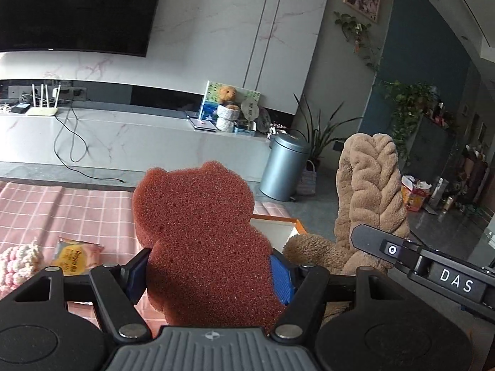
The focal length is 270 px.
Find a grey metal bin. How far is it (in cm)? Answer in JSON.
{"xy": [290, 151], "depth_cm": 154.0}
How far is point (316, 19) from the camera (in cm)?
156.7
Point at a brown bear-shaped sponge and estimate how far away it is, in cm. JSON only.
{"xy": [209, 276], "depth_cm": 12.1}
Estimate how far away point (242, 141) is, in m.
1.67
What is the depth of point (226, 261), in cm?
12.5
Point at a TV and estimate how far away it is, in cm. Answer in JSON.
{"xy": [45, 1], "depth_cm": 101.1}
